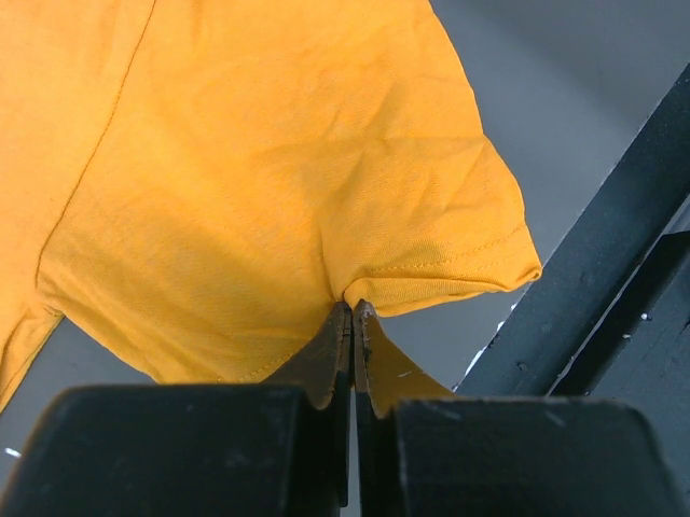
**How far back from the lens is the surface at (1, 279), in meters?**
0.143 m

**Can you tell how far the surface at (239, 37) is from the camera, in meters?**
0.144 m

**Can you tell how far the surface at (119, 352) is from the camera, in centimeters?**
14.4 cm

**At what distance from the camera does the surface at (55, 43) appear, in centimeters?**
14.1 cm

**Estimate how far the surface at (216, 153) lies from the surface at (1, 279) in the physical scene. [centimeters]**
8.6 cm

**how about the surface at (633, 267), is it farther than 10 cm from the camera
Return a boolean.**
true

